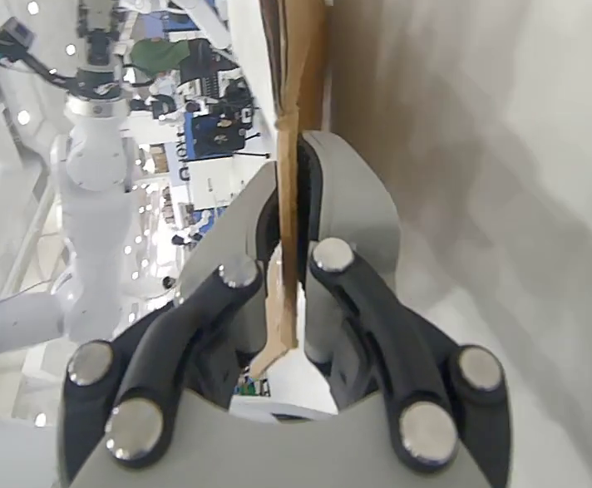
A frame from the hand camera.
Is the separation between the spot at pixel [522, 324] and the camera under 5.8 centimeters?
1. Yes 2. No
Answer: 2. No
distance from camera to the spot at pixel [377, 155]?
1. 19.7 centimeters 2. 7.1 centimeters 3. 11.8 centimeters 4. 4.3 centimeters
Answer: 1. 19.7 centimeters
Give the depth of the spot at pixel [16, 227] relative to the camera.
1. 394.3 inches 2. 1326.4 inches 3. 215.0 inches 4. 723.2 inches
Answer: 3. 215.0 inches
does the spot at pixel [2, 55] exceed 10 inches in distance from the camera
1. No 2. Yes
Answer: 2. Yes
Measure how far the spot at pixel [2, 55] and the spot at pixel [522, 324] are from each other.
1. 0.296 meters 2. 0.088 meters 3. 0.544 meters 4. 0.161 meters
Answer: 3. 0.544 meters
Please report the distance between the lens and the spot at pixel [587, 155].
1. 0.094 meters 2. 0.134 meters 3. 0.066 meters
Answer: 1. 0.094 meters
